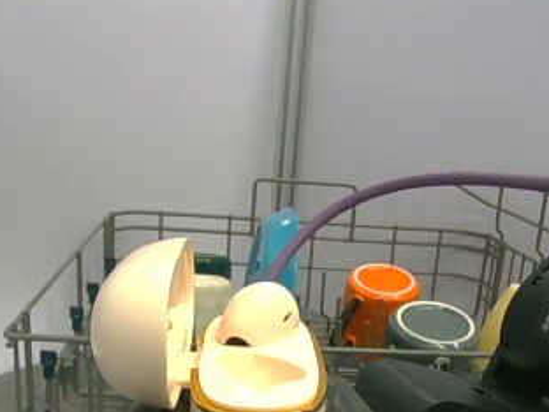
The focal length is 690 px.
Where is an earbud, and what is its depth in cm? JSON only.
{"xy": [261, 314], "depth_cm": 11.9}
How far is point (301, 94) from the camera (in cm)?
101.9
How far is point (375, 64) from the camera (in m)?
0.932
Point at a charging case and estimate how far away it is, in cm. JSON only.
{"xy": [257, 397], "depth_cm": 10.8}
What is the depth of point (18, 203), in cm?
75.8
